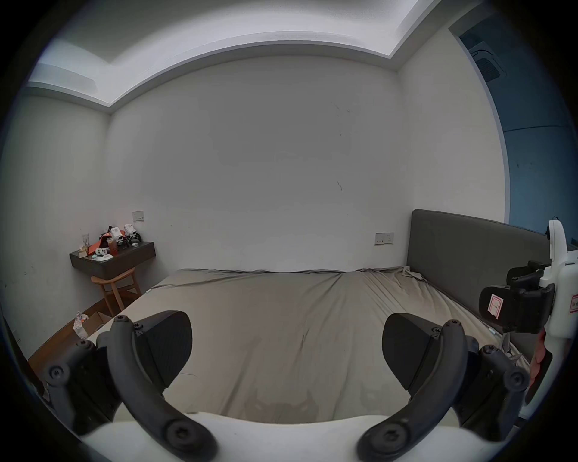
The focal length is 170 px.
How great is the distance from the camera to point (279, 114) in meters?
1.058

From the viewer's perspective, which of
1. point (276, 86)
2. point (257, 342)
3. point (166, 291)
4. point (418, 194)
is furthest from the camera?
point (418, 194)

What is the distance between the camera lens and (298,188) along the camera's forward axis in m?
1.166

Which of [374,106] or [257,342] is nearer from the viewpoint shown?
[257,342]

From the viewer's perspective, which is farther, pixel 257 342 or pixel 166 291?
pixel 166 291

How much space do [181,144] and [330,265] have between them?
153.3 centimetres

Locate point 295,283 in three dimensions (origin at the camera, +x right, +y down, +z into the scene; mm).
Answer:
(43, 344, 1109)

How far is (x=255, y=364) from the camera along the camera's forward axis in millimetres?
476

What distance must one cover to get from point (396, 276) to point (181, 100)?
2.291 meters

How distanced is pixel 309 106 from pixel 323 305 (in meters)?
1.335

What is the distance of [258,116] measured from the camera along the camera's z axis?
3.476 ft

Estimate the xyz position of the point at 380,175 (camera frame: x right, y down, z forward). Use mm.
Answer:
(695, -430, 1141)

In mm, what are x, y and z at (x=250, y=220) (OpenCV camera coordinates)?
(-282, -80, 1208)

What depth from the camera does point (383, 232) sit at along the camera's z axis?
122.4 cm

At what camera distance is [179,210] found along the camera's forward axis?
1189mm

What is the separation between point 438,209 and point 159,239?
253.0 cm

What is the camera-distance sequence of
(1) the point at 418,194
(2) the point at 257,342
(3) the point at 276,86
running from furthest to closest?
(1) the point at 418,194
(3) the point at 276,86
(2) the point at 257,342

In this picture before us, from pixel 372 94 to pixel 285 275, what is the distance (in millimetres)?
1635

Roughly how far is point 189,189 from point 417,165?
1.866 m

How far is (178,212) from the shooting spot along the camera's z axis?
1193 millimetres

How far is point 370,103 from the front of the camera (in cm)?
102.3

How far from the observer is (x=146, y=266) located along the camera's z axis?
1.288 m
